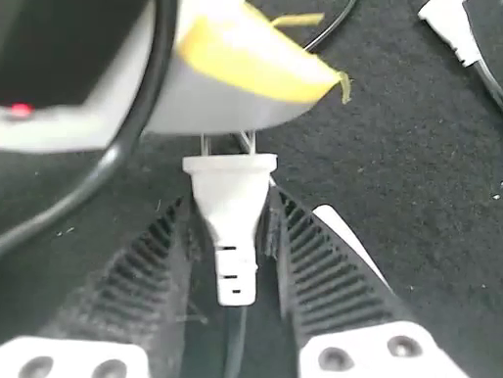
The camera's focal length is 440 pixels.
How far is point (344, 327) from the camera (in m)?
0.082
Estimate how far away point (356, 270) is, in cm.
9.4
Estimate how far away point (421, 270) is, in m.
0.197
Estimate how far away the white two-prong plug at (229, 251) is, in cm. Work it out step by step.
True size ≈ 4.1 cm
Edges: (229, 155), (229, 306)
Apparent size = 306 - 155 = 151 px
Distance = focal length * true size / apparent size = 440 * 4.1 / 151 = 11.9 cm
